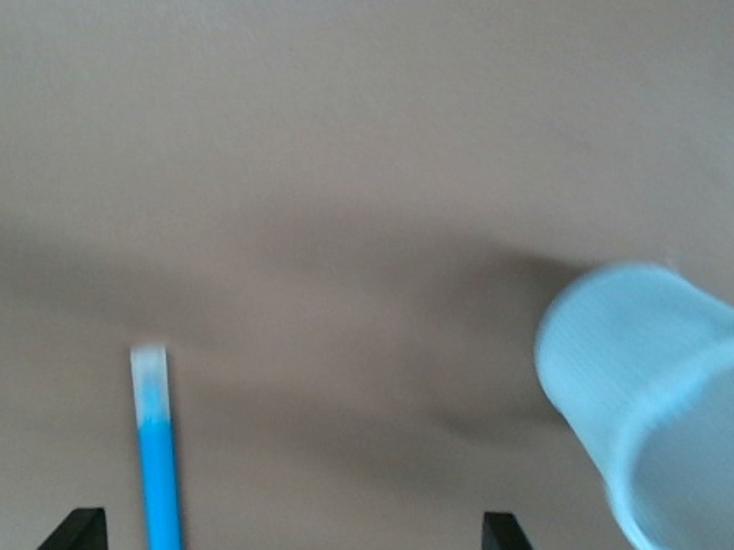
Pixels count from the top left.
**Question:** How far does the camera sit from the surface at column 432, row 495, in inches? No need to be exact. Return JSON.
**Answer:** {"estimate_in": 12}

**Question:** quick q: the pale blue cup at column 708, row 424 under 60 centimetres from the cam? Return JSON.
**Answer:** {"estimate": true}

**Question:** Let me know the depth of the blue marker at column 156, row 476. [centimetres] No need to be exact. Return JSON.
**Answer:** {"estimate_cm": 30}

